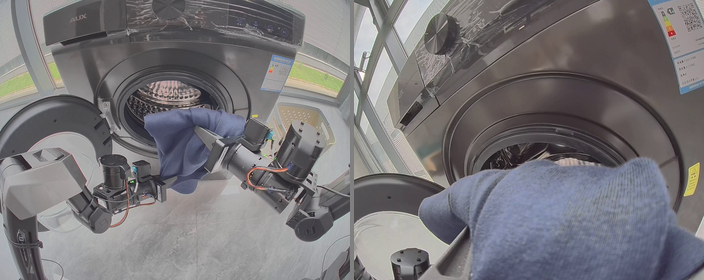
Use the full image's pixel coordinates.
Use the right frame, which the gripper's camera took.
Q: From this vantage point, how far off is the spot at (579, 63)? A rough figure will do. Tell me briefly.
A: 15 centimetres from the camera.
Q: From this vantage point, how far off is the spot at (385, 136)? A rough figure will do. Tell me briefly.
A: 177 centimetres from the camera.
Q: From this vantage point, how far off is the spot at (478, 94)? A rough figure will do. Tell me briefly.
A: 20 centimetres from the camera.
Q: From this vantage point, how far off is the spot at (412, 210)? A rough figure will do. Tell me briefly.
A: 25 centimetres from the camera.
Q: From this vantage point, how far off is the spot at (478, 58)? A rough figure will do. Tell me briefly.
A: 17 centimetres from the camera.
Q: From this vantage point, how far off is the spot at (614, 112)? A rough figure will do. Tell me briefly.
A: 16 centimetres from the camera.
Q: From where this photo was taken, how far away is the spot at (484, 5)? A rough figure will do. Tell me briefly.
A: Somewhere near 13 centimetres.
Q: What's the 3D distance the spot at (478, 58) to the spot at (579, 63)? A rough figure will do. Answer in a sentence.
A: I'd say 12 centimetres.
